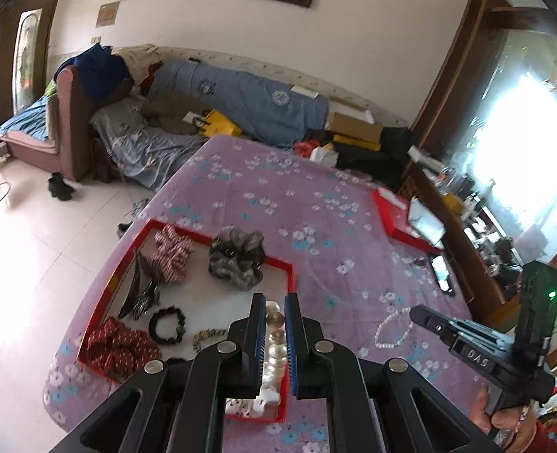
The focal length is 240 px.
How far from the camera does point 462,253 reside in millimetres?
735

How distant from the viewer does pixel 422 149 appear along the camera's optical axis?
1.33 meters

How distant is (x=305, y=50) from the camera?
1499 mm

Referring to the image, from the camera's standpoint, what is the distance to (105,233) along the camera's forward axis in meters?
1.17

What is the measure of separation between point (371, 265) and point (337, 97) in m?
1.62

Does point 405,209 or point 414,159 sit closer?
point 405,209

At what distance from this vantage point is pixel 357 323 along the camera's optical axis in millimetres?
393

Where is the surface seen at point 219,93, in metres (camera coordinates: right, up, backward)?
(-0.432, 0.995, -1.541)

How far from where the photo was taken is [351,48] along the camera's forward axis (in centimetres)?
141.3

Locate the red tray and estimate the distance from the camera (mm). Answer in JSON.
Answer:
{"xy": [289, 274], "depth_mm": 410}

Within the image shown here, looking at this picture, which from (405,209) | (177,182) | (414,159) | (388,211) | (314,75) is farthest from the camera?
(314,75)

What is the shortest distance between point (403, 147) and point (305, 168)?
1.10 m

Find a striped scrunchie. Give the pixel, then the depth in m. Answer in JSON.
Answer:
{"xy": [170, 251], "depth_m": 0.329}

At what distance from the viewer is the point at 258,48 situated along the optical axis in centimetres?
153.0

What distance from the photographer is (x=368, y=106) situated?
1687 millimetres

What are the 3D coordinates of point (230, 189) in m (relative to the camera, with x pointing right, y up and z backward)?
(-0.115, 0.089, -0.561)

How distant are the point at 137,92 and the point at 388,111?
6.885 feet

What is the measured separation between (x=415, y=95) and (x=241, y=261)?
2030 millimetres

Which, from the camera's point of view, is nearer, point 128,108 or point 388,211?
point 388,211
